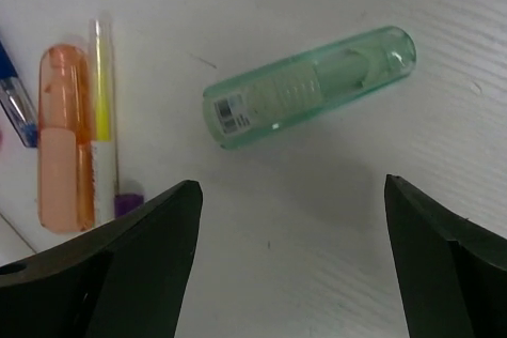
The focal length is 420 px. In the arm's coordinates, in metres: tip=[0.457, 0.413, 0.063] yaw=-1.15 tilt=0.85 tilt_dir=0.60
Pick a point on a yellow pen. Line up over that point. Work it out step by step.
Yellow pen: pixel (105, 167)
Where the gripper would land: (308, 176)
Gap right in the picture ≈ -0.093 m
Gap up in the picture ≈ 0.002 m
Picture right, in the arm's axes = (cos(yaw), sin(yaw)) = (cos(-1.15), sin(-1.15)) = (0.408, -0.913)
Picture up, in the arm's axes = (-sin(yaw), cos(yaw)) = (0.913, 0.408)
Move = gap right × picture right + gap up × picture up = -0.093 × (0.408, -0.913) + 0.002 × (0.913, 0.408) = (-0.036, 0.086) m
Target = tip + move = (0.457, 0.413) + (-0.036, 0.086) = (0.421, 0.499) m
Distance to move = √((-0.036)² + 0.086²) = 0.093 m
Lined up to begin with (within 0.02 m)? 0.093 ≥ 0.02, so no
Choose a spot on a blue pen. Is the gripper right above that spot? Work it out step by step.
Blue pen: pixel (10, 91)
Where the gripper would land: (308, 176)
Gap right in the picture ≈ -0.140 m
Gap up in the picture ≈ 0.037 m
Picture right, in the arm's axes = (cos(yaw), sin(yaw)) = (cos(-1.15), sin(-1.15)) = (0.408, -0.913)
Picture up, in the arm's axes = (-sin(yaw), cos(yaw)) = (0.913, 0.408)
Move = gap right × picture right + gap up × picture up = -0.140 × (0.408, -0.913) + 0.037 × (0.913, 0.408) = (-0.023, 0.143) m
Target = tip + move = (0.457, 0.413) + (-0.023, 0.143) = (0.434, 0.556) m
Distance to move = √((-0.023)² + 0.143²) = 0.145 m
Lined up (within 0.02 m)? 0.145 ≥ 0.02, so no
